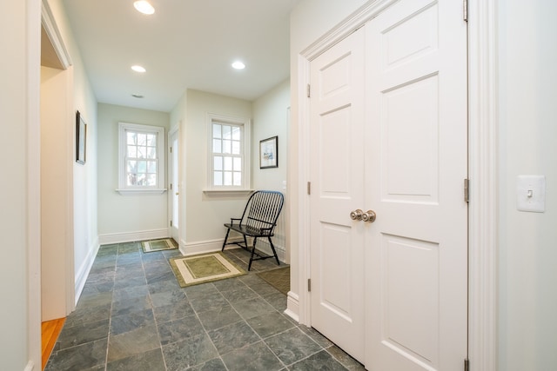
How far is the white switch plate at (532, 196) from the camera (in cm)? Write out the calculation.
Edge pixels: (531, 174), (531, 212)
True size ≈ 13.1 cm
Size in pixels = 212 − 174 = 38 px
Focal length ≈ 250 px
Distance = focal length × true size ÷ size in pixels = 250 × 13.1 ÷ 38 = 86.2 cm
